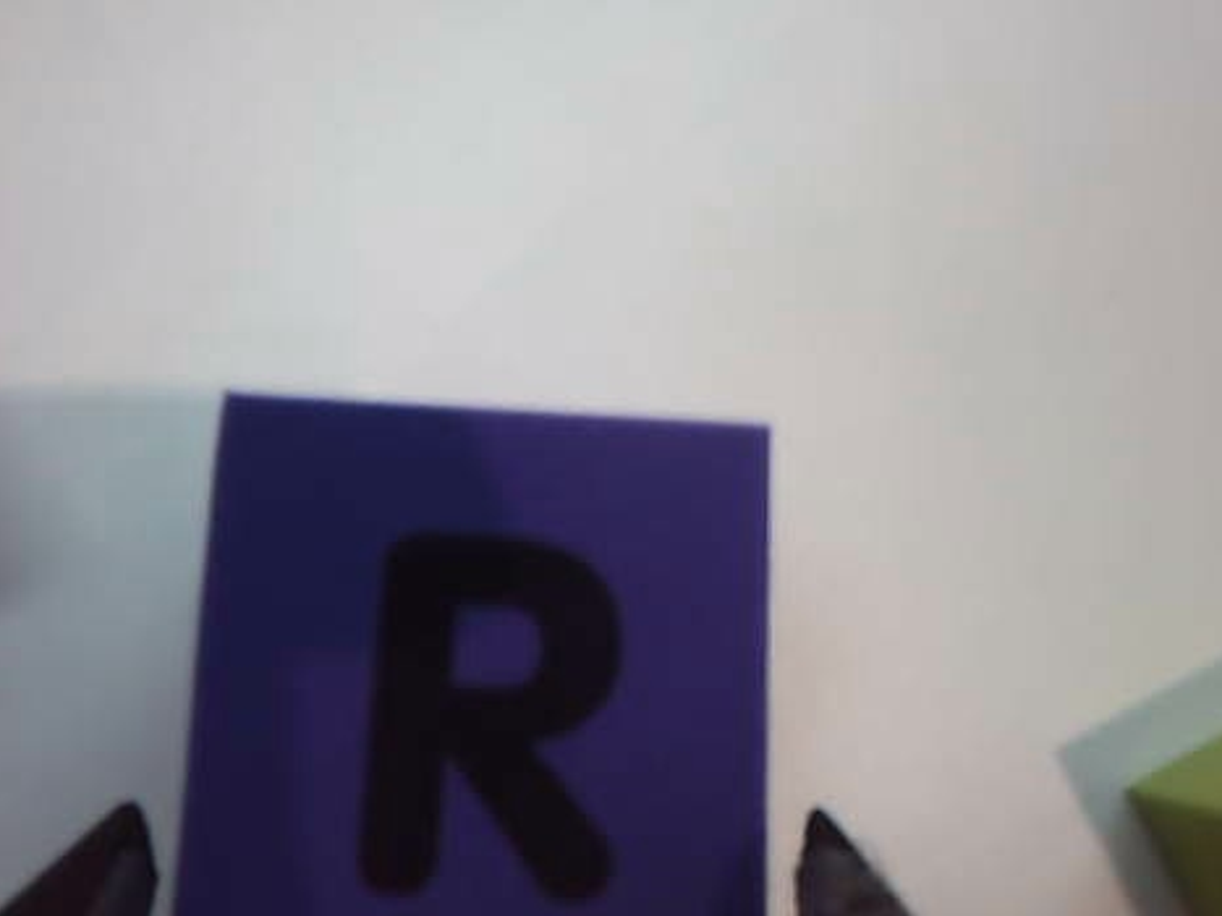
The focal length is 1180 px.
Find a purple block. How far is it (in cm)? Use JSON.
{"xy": [579, 558], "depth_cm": 10.4}
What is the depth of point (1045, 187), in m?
0.171
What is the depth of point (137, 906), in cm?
9.3
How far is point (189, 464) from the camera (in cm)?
15.4
